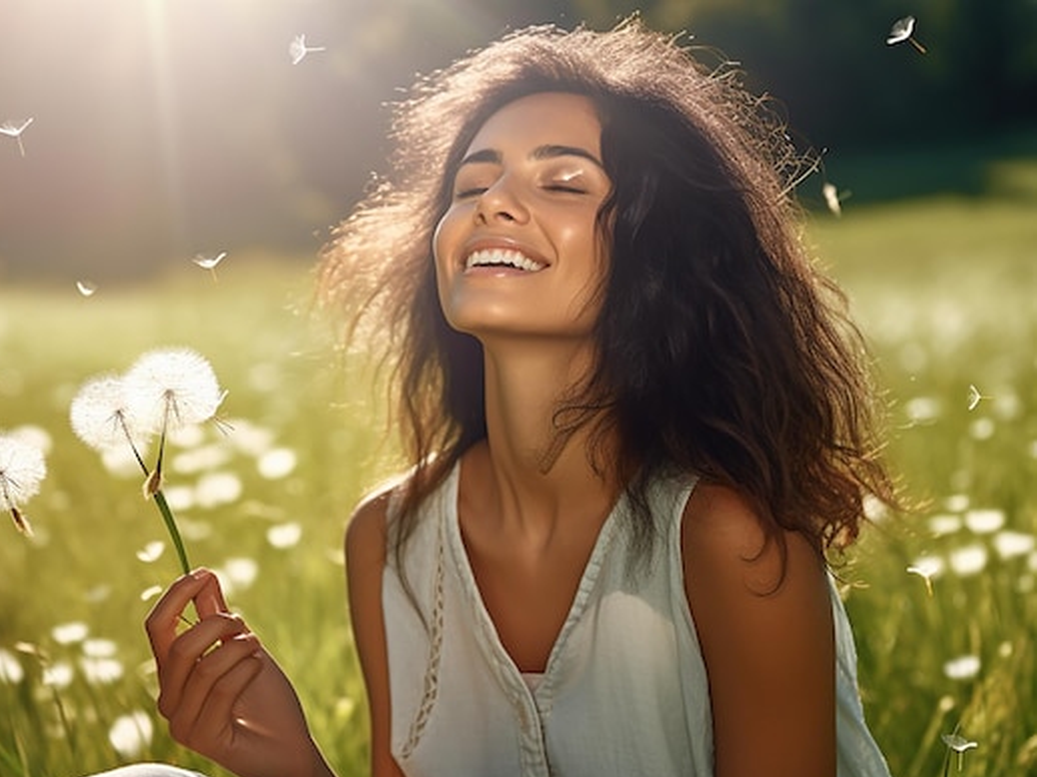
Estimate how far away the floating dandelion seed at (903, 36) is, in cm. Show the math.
Opposite edges: (886, 44), (923, 44)
Real size ≈ 4.1 cm
Size in the image = 923 − 886 = 37 px
Focal length ≈ 1600 px
Distance from the camera = focal length × real size / size in the image = 1600 × 4.1 / 37 = 177.3 cm
